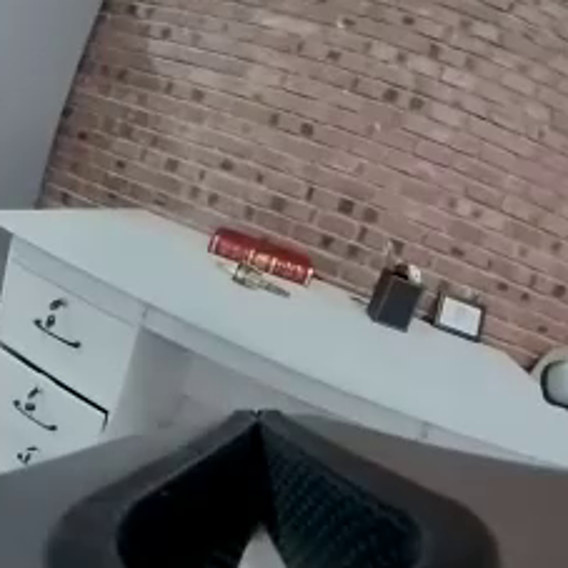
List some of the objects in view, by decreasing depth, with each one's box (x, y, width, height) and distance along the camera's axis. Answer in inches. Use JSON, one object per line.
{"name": "small picture frame", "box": [430, 288, 55, 55], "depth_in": 38.6}
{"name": "red box", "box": [208, 228, 105, 57], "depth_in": 36.6}
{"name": "black pen holder", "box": [368, 268, 55, 62], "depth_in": 32.1}

